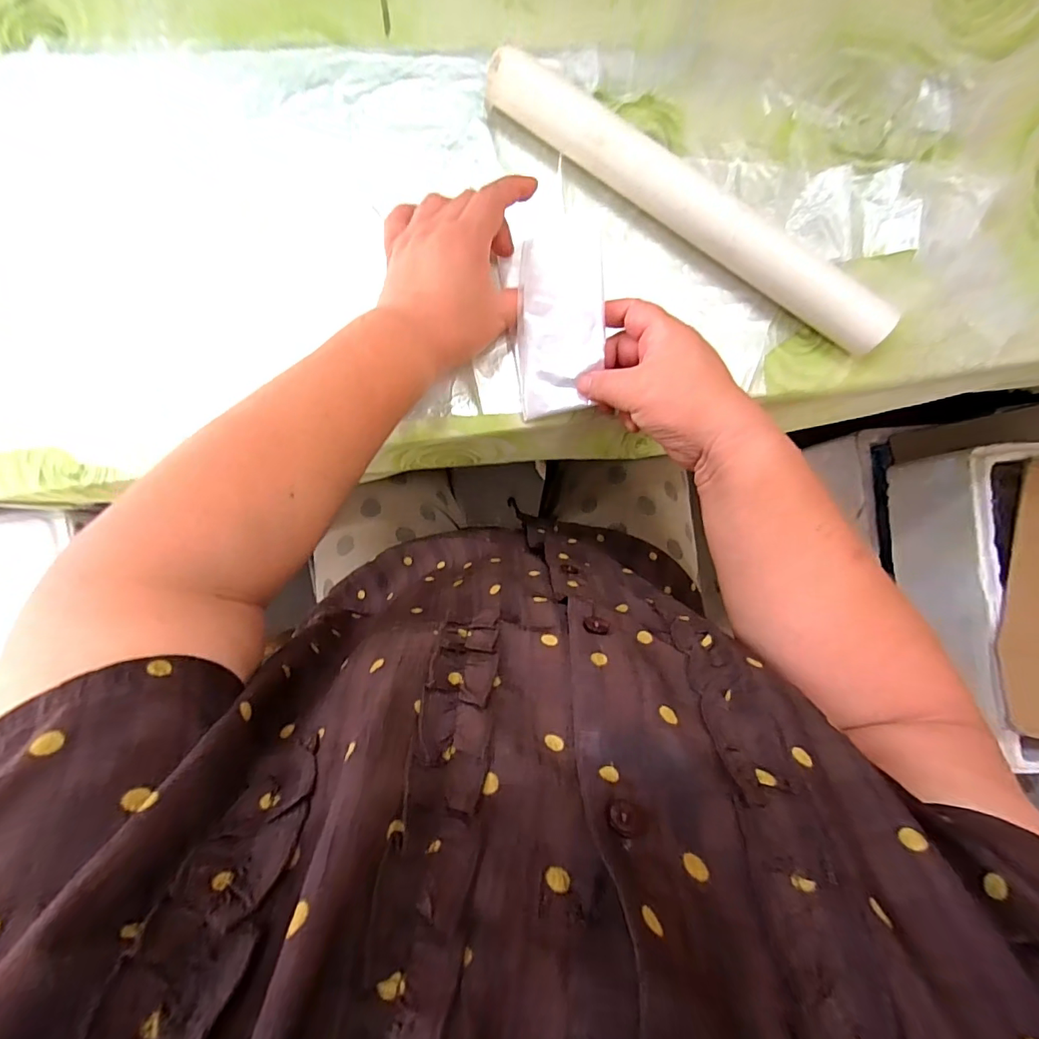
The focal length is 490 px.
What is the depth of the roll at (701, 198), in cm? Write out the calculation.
Opposite edges: (489, 65), (886, 339)
Actual size: about 37.0 cm
Apparent size = sqrt((886 - 489)^2 + (339 - 65)^2) = 482 px
Depth = focal length * actual size / apparent size = 490 * 37.0 / 482 = 37.6 cm
